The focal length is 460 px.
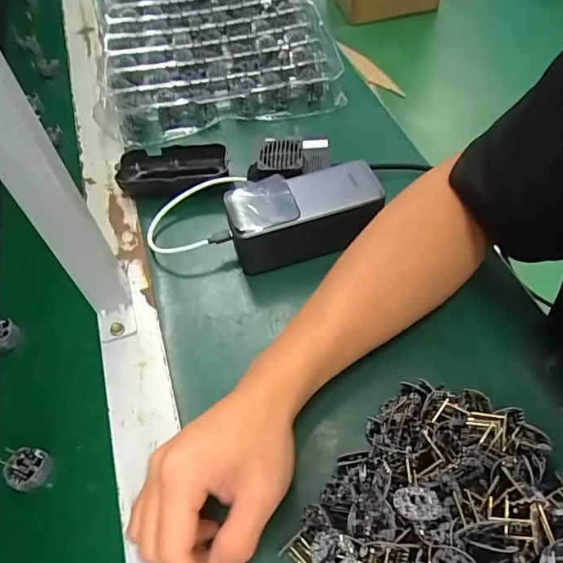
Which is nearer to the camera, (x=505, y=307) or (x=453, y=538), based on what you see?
(x=453, y=538)

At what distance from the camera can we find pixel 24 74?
65.6cm

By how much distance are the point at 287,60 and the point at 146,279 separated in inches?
12.96

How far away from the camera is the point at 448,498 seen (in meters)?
0.237

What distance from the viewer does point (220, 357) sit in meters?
0.366

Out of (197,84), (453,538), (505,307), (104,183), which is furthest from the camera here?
(197,84)

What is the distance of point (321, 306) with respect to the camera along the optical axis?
1.023ft

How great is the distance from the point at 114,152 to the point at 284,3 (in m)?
0.315

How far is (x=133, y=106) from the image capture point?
53.7 cm

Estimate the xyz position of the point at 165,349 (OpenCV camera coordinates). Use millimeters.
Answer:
(-93, 56, 368)

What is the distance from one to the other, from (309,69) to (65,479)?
486 mm

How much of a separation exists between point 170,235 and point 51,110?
280 mm

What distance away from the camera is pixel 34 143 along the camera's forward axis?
0.922 feet

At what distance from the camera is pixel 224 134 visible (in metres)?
0.551

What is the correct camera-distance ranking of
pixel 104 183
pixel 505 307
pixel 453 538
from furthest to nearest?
pixel 104 183 > pixel 505 307 > pixel 453 538

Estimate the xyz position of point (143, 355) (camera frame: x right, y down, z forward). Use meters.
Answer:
(-0.110, 0.060, 0.366)

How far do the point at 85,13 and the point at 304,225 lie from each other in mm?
565

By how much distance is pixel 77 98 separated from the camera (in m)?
0.598

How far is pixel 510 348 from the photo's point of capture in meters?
0.348

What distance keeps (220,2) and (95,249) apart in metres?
0.471

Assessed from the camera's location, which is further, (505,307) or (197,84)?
(197,84)

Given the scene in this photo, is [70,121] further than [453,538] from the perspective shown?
Yes

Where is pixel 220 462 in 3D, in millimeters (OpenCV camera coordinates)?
(-33, 98, 238)
